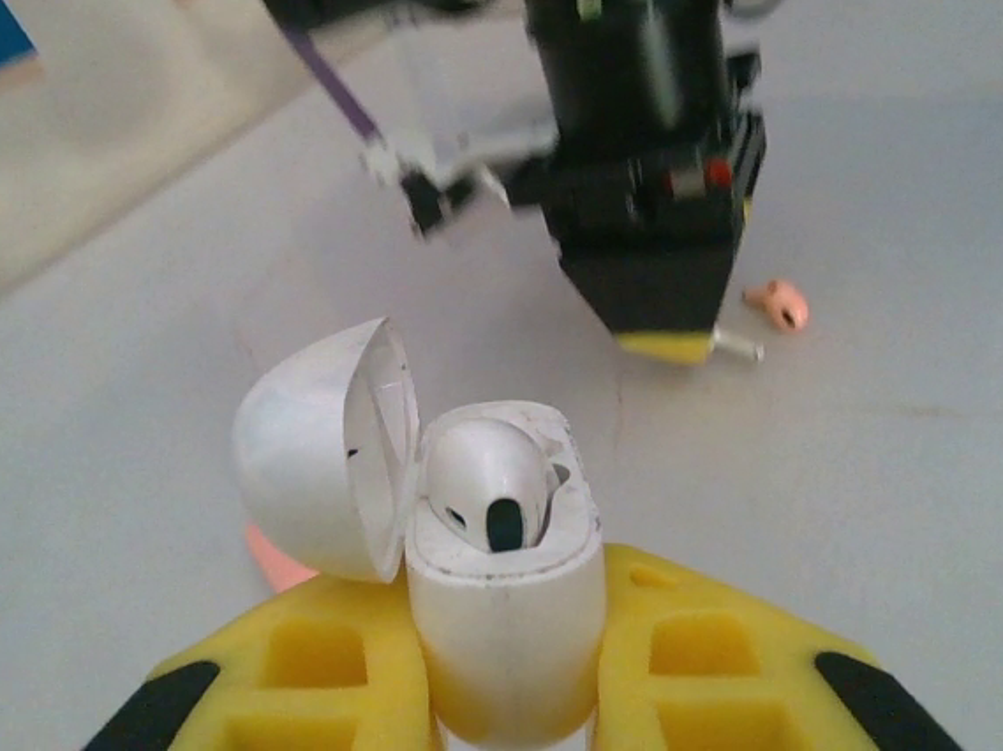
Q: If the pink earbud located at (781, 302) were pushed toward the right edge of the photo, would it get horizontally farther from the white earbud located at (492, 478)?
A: yes
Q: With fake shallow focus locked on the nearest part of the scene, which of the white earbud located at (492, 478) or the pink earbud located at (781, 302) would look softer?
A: the pink earbud
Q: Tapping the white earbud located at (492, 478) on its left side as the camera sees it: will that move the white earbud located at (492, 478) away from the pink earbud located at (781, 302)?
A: no
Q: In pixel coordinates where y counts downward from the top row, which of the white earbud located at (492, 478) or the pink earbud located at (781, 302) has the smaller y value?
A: the pink earbud
